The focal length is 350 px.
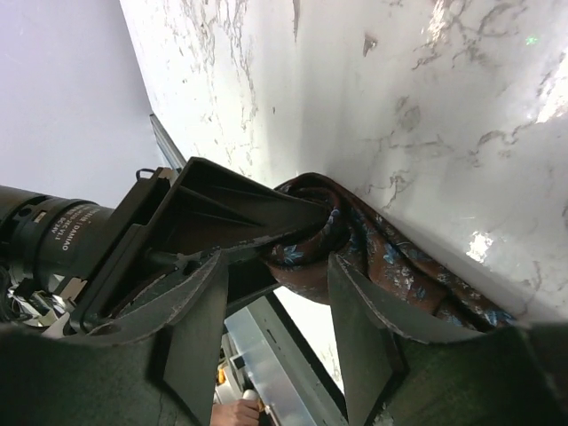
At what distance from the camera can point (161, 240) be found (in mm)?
166

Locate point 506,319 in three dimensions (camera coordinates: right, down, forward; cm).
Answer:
(7.9, 3.7, 12.1)

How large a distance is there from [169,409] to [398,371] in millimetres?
47

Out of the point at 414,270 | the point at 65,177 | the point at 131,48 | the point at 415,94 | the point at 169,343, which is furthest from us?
the point at 65,177

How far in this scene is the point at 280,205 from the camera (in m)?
0.190

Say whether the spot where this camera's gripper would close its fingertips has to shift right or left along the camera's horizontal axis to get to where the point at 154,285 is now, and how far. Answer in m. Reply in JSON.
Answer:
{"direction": "left", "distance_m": 0.050}

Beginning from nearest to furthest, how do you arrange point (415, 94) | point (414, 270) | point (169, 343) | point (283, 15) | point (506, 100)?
point (169, 343)
point (506, 100)
point (415, 94)
point (414, 270)
point (283, 15)

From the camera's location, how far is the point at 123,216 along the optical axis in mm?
167

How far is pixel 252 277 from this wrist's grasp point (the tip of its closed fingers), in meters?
0.060

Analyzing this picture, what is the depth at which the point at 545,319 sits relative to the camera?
0.112 metres

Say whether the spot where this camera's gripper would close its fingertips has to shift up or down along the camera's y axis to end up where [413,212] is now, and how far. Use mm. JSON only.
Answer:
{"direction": "up", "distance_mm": 21}

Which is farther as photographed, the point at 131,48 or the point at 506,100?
the point at 131,48

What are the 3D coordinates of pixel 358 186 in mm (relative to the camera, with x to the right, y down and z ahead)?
(39, -14, 178)

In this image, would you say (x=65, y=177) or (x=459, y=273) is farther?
(x=65, y=177)

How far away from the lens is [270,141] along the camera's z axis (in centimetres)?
25.5

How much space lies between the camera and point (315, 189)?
0.196 m

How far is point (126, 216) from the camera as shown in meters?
0.167

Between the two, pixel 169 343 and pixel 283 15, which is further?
pixel 283 15

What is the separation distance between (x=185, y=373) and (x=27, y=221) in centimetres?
14.7

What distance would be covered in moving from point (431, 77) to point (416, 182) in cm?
4.2

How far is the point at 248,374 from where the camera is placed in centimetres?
88.2

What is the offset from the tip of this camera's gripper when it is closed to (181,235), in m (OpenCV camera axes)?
(-0.049, -0.010, 0.024)

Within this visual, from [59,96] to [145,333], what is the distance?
0.789 metres

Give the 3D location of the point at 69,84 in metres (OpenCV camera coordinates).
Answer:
(-0.424, -0.257, 0.684)

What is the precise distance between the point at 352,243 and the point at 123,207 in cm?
11.5

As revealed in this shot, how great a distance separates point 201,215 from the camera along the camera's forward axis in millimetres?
182

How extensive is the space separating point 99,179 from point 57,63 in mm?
274
